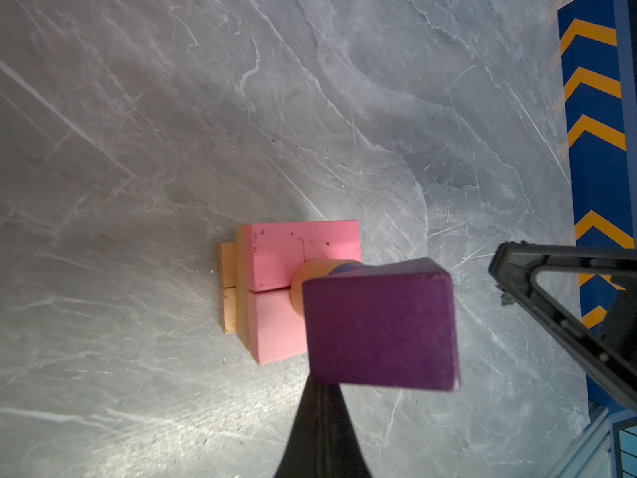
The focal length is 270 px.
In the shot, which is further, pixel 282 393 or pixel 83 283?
pixel 282 393

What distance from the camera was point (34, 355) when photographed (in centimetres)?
12.9

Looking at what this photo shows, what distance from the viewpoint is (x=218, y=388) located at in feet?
0.55

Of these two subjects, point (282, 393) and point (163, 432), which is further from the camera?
point (282, 393)

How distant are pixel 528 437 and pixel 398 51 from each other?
46.7 centimetres

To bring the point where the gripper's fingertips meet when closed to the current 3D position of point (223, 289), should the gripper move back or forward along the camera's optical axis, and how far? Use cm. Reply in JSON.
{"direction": "forward", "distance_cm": 6.4}

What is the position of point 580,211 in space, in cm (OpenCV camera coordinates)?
(50.0, -4.9, 50.1)

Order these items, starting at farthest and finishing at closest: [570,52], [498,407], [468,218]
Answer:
1. [570,52]
2. [498,407]
3. [468,218]

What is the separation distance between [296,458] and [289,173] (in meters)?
0.16

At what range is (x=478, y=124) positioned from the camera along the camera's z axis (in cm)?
31.3

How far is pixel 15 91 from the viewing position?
0.13 meters

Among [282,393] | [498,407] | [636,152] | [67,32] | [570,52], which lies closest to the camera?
[67,32]

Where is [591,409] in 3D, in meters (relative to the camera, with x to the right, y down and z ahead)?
(0.477, 0.277, 0.466)

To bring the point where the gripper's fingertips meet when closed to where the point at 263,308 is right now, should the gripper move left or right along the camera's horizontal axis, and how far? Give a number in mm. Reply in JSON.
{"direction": "left", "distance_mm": 25}

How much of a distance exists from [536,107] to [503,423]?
1.335 ft

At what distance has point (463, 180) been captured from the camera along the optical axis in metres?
0.29

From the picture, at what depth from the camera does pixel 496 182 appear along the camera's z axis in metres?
0.33

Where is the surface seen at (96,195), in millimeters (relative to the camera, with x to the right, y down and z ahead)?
(-116, -21, 141)

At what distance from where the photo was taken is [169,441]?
0.509 feet

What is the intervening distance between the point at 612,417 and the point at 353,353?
73.1 centimetres

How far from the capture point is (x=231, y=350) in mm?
172

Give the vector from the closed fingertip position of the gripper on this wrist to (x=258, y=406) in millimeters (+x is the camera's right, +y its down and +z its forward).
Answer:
(-40, 54, 85)

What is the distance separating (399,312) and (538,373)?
0.44 metres

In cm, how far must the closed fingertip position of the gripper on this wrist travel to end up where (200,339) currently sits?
10.0

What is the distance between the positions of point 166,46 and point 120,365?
0.17m

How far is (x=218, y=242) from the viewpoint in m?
0.17

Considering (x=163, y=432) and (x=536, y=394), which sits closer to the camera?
(x=163, y=432)
